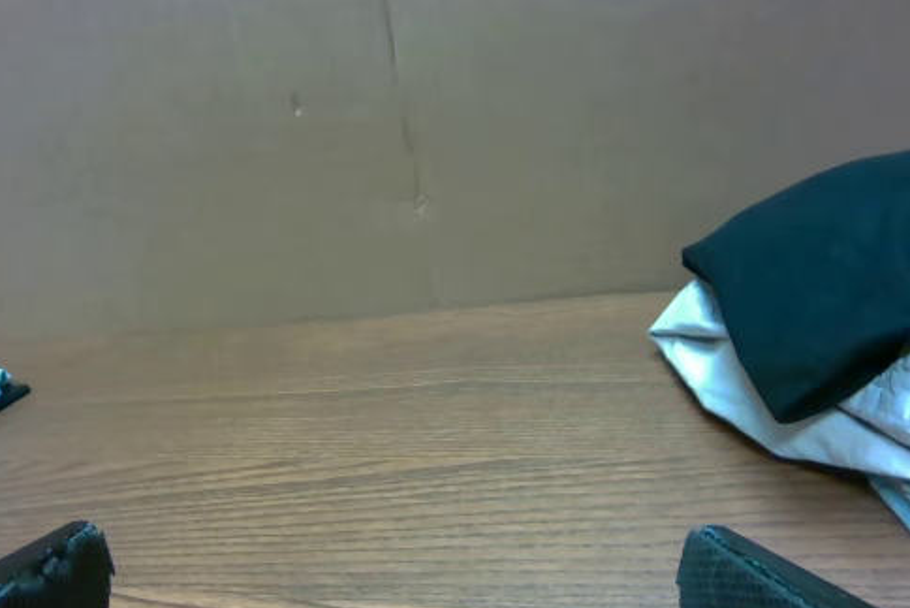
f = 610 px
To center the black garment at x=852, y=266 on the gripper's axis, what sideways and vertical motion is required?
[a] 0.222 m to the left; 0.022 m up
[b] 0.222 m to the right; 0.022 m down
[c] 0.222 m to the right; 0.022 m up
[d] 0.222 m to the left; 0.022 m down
[b]
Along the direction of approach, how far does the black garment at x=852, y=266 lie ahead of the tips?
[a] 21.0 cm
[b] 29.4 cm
[a]
